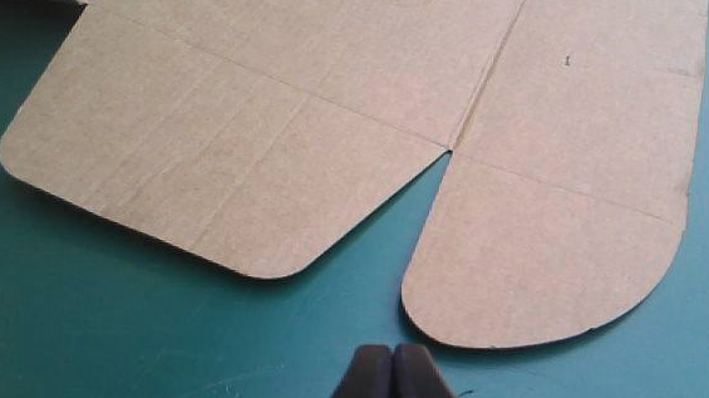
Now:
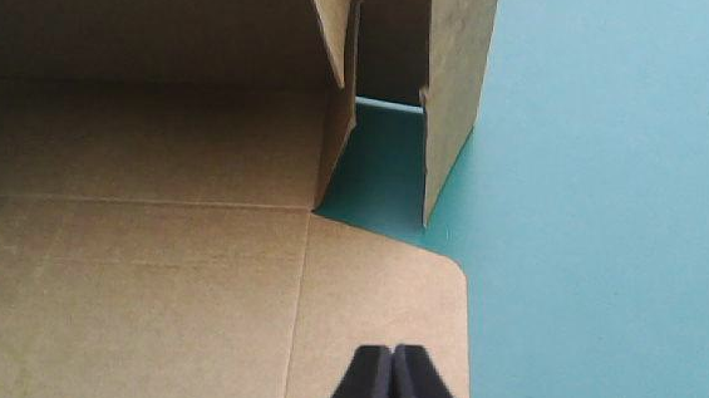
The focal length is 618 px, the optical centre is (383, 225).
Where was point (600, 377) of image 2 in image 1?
out of view
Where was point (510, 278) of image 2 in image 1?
out of view
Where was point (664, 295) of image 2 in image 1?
out of view
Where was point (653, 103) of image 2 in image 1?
out of view
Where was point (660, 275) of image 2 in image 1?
out of view
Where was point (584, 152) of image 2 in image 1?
out of view
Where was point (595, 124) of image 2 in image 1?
out of view
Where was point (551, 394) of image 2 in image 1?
out of view
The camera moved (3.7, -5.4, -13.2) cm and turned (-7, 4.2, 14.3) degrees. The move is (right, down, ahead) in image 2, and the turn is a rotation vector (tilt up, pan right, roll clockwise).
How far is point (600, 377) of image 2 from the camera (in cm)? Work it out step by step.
Match in image 1: out of view, so can't triangulate
Estimated depth: about 33.2 cm
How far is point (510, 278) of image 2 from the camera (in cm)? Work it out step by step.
Match in image 1: out of view, so can't triangulate
Estimated depth: about 36.4 cm
